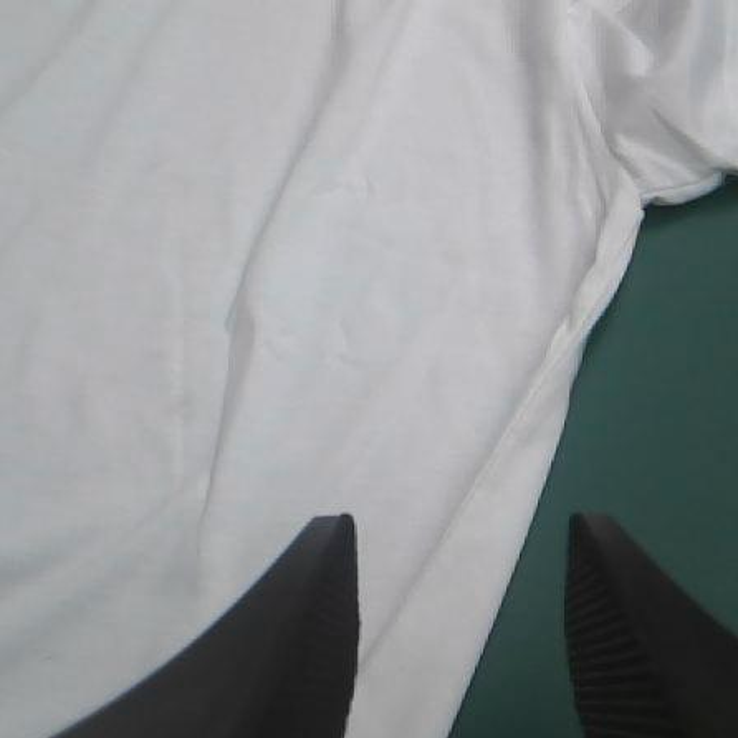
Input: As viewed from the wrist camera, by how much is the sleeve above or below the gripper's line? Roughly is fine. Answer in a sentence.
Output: The up/down move of the end effector in its own frame that lines it up with the sleeve is 6 cm up.
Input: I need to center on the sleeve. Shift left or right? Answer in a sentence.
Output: To grasp the sleeve, the jaws have to slide right.
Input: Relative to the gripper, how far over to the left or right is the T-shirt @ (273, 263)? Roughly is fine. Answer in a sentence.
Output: Relative to the jaws, the side-to-side position of the T-shirt is 7 cm to the left.
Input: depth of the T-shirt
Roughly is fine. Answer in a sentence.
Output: The photo places the T-shirt at a depth of 33 cm.
